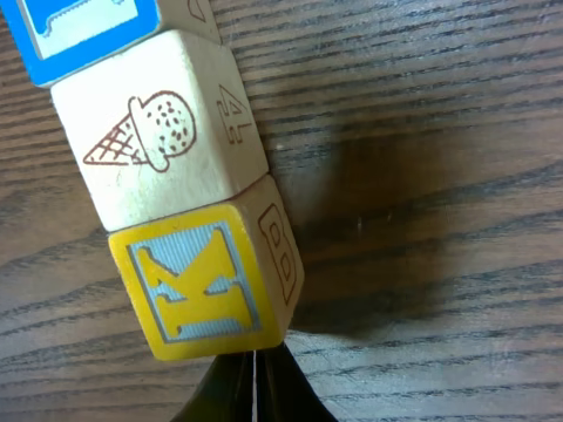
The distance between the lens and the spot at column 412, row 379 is 10.5cm.
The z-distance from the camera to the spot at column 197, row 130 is 6.7cm.
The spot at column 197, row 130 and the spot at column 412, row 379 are 8.7cm apart.
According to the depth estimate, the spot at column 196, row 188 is 7.0cm from the camera.
